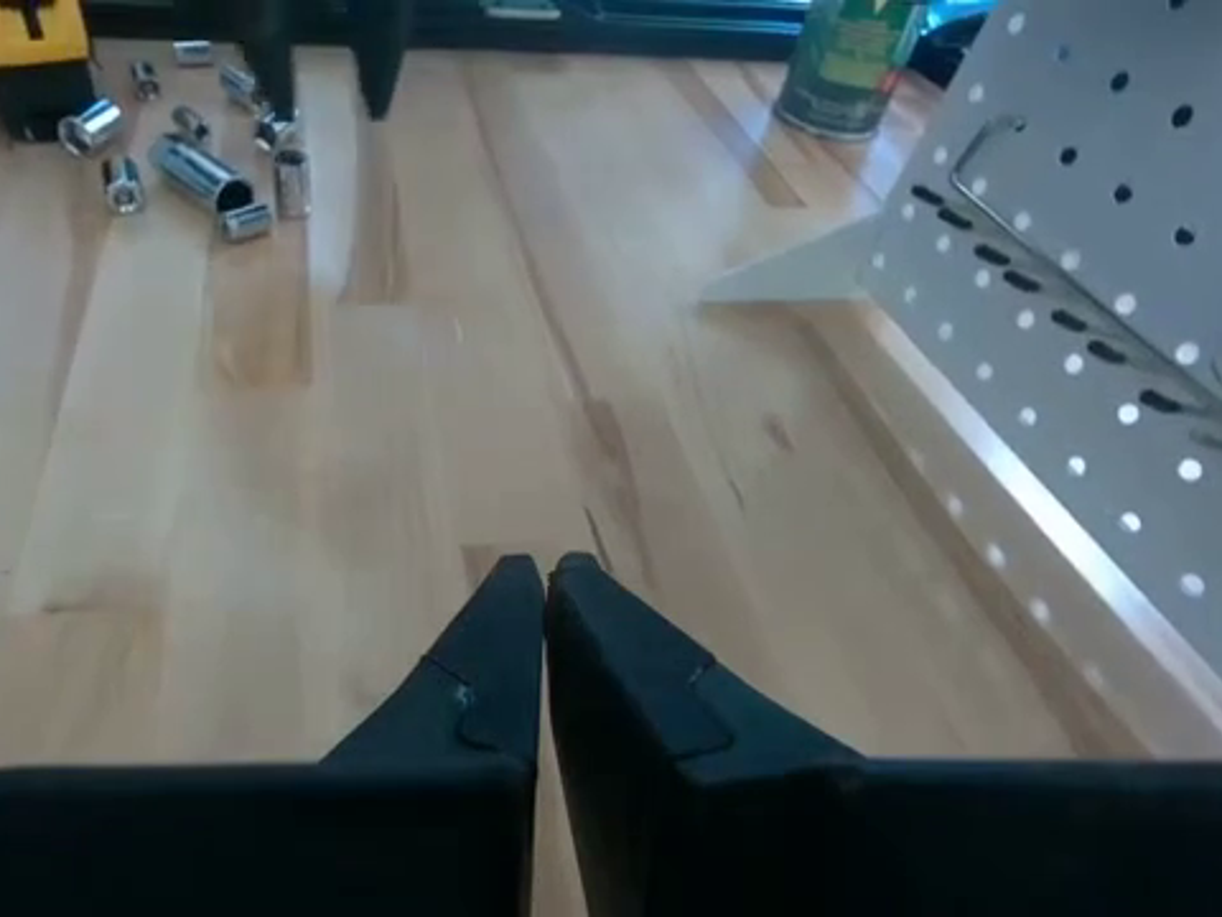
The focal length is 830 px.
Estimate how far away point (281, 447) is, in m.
0.284
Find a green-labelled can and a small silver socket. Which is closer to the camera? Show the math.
Green-labelled can: pixel (859, 36), depth ≈ 46.8 cm
Small silver socket: pixel (123, 179), depth ≈ 37.2 cm
Compare the depths: 37.2 < 46.8
Answer: small silver socket
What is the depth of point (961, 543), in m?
0.285
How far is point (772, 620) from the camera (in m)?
0.255
